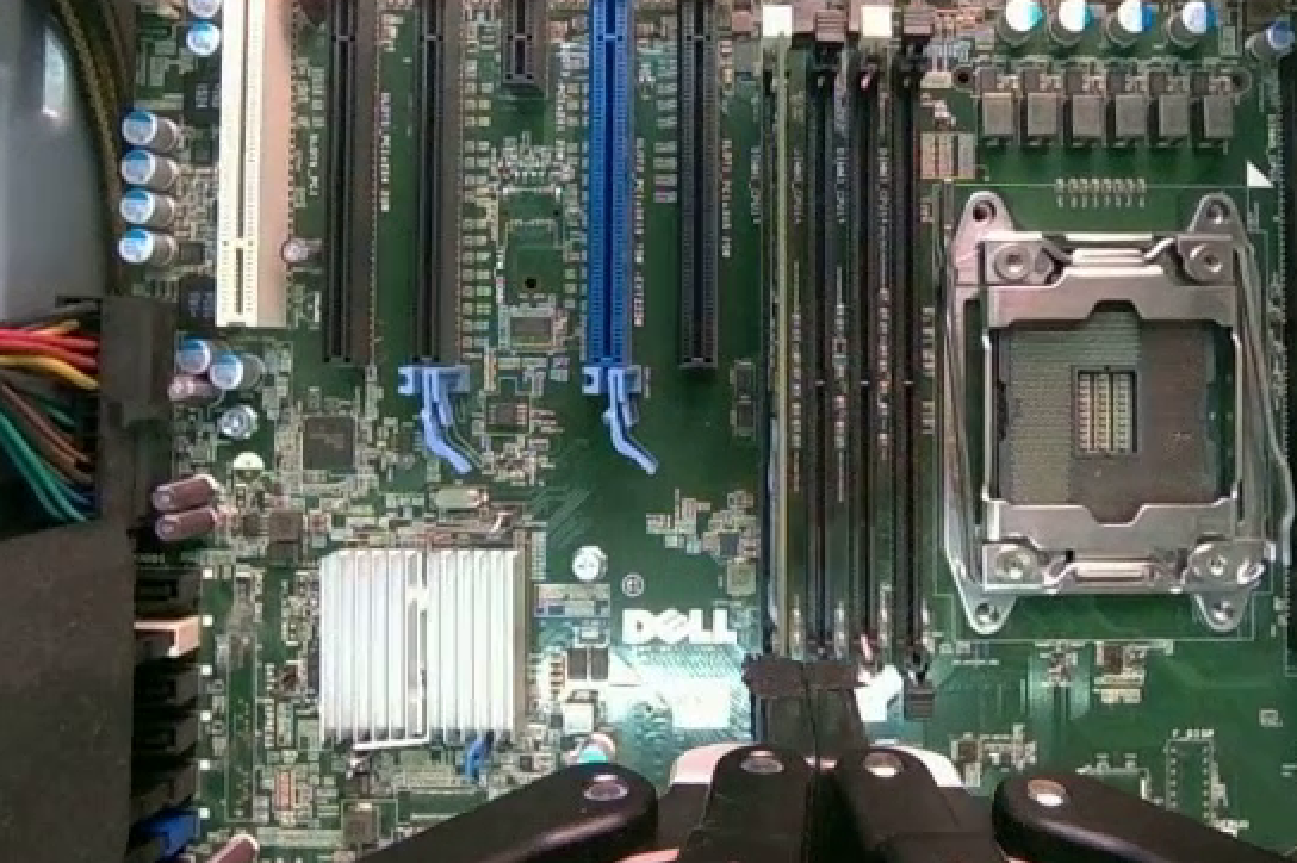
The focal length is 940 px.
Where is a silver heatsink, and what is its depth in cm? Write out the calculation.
Location: (423, 656)
Endpoints: (320, 648), (523, 648)
Size in pixels = 523 - 320 = 203 px
Actual size: about 4.5 cm
Distance = focal length * actual size / size in pixels = 940 * 4.5 / 203 = 20.8 cm
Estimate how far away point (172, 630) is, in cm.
21.2
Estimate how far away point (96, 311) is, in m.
0.200
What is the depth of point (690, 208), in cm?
22.1
